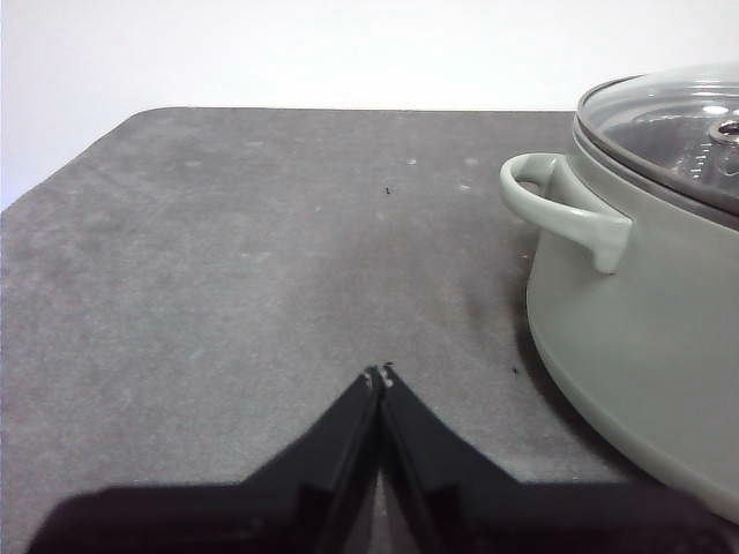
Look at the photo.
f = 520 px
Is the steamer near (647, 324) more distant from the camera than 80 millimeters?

yep

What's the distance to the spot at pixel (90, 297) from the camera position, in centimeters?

Roughly 35.8 centimeters from the viewpoint.

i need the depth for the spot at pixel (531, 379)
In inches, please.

11.7 inches.

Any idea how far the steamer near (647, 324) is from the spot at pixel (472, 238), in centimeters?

Around 23.8 centimeters, point to point.

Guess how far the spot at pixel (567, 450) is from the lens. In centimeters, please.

The depth is 25.6 centimeters.

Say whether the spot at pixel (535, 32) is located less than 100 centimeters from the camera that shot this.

yep

